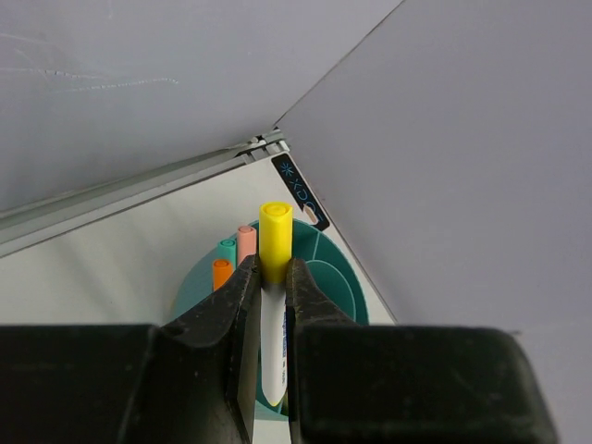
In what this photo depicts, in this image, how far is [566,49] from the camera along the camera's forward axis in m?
0.288

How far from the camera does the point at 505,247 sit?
38.2cm

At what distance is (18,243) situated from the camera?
0.856 feet

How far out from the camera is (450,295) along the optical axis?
17.73 inches

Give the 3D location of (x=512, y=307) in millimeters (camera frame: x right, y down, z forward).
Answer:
(254, 93, 407)

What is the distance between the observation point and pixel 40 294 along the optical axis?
0.828ft

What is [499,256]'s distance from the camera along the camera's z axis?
39.0 centimetres

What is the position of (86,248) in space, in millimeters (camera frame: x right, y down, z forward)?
(-159, 18, 283)

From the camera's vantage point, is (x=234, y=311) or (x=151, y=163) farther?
(x=151, y=163)

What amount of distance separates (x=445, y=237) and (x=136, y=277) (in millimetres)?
331

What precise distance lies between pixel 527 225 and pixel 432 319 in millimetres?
182

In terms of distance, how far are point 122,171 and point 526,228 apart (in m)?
0.404

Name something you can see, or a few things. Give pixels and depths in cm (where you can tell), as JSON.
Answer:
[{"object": "round teal plastic organiser", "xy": [347, 277]}, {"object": "yellow cap", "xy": [276, 229], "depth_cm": 12.9}]

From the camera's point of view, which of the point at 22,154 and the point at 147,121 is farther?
the point at 147,121

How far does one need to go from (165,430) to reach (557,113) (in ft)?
1.251

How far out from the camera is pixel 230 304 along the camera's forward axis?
94 mm

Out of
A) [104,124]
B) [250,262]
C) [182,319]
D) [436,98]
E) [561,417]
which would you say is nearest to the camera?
[182,319]

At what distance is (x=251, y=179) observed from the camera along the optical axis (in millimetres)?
418
